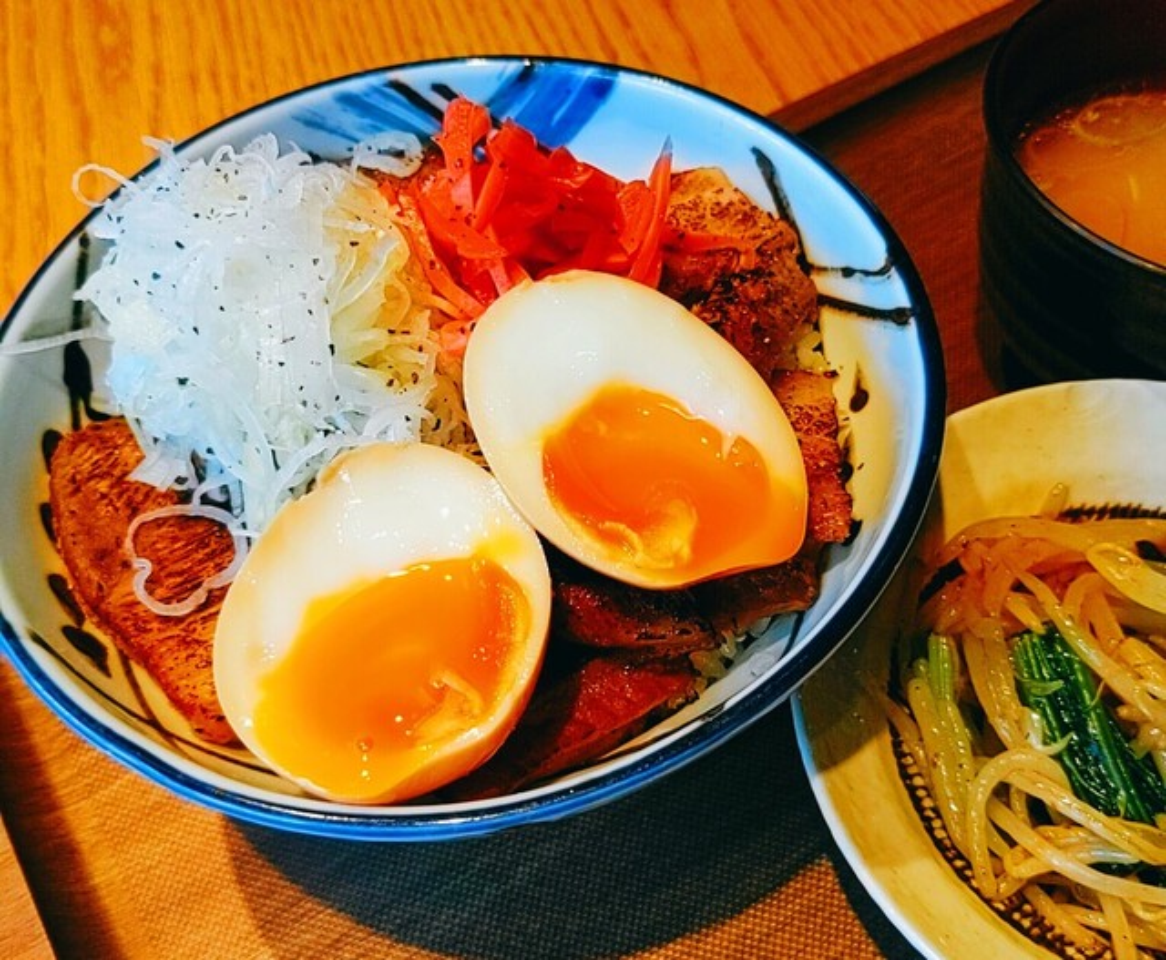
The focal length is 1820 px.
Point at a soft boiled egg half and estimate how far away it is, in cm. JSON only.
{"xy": [383, 627], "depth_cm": 25.1}
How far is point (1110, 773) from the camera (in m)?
0.27
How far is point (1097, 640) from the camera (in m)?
0.28
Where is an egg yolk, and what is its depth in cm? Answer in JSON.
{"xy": [390, 674], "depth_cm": 24.8}
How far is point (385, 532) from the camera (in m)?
0.26
